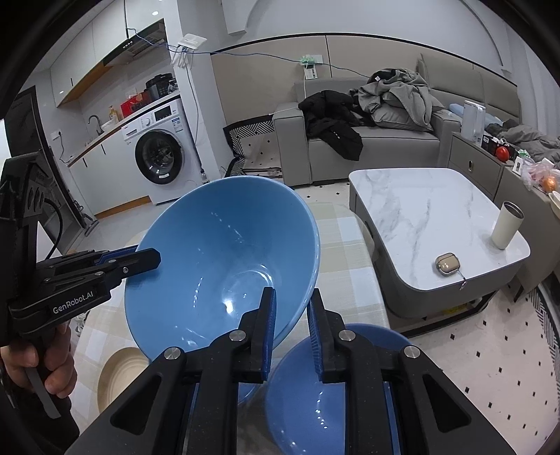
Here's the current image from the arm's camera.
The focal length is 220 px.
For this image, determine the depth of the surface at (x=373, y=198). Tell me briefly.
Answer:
The surface at (x=373, y=198) is at a depth of 0.74 m.
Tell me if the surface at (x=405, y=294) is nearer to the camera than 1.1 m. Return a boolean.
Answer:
True
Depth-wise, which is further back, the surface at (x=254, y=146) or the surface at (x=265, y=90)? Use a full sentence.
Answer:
Of the two, the surface at (x=254, y=146) and the surface at (x=265, y=90), the farther is the surface at (x=254, y=146).
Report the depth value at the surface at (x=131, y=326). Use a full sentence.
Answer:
The distance from the camera to the surface at (x=131, y=326) is 0.13 m.
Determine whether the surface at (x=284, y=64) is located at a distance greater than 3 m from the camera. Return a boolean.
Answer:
False
